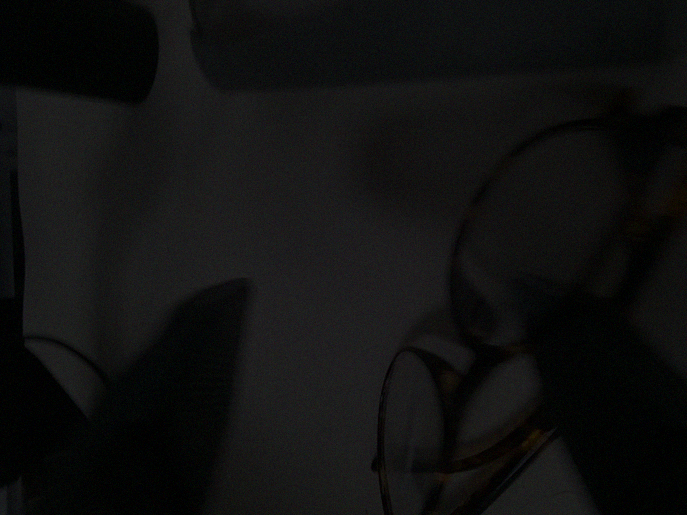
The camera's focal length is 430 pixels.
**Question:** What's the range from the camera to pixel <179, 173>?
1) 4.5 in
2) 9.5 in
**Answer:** 2

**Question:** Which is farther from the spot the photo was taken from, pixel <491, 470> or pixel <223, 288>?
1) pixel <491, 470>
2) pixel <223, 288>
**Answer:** 1

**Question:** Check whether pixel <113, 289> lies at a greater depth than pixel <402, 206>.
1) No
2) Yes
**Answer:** 2

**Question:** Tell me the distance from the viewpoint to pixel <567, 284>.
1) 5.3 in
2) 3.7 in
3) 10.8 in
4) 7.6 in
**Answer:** 2

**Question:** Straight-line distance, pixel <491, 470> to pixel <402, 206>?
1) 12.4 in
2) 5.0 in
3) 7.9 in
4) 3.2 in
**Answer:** 4

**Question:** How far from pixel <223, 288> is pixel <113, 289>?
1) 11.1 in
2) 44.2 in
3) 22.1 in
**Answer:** 1

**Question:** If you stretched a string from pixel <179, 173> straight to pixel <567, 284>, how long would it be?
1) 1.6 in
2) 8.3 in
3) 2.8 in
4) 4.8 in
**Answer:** 2

